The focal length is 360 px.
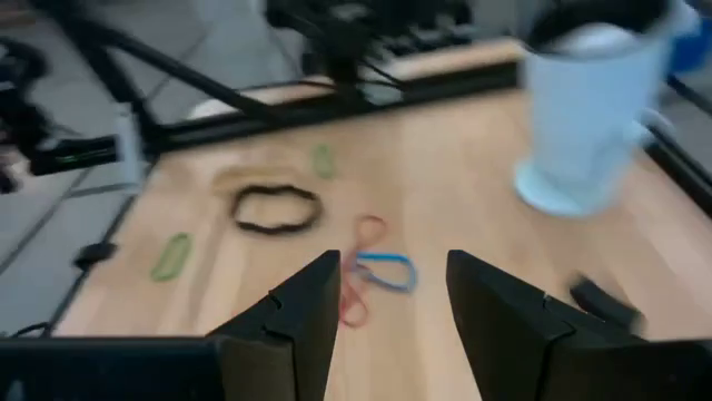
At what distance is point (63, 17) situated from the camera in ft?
1.613

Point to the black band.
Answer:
(275,208)

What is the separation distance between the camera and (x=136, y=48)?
0.531m

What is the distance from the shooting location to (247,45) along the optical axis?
312.6 cm

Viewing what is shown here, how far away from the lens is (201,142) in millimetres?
647

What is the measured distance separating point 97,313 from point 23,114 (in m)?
0.445

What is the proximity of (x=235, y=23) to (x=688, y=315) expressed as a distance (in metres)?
4.124

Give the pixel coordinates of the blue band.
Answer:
[384, 271]

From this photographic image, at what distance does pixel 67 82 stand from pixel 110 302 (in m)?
3.934

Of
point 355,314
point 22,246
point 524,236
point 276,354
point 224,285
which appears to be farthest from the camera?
point 22,246

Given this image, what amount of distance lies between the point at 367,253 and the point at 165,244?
11.12 inches

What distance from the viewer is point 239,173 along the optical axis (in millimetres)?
559

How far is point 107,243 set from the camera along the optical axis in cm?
50.0

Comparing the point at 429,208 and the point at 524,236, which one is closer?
the point at 524,236

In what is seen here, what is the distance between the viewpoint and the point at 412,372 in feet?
1.002

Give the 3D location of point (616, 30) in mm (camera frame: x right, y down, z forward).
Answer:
(206, -137, 282)

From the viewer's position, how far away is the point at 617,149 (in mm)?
315

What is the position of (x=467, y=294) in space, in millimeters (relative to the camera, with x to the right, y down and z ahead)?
(27, 23, 89)

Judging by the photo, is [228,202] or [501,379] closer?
[501,379]
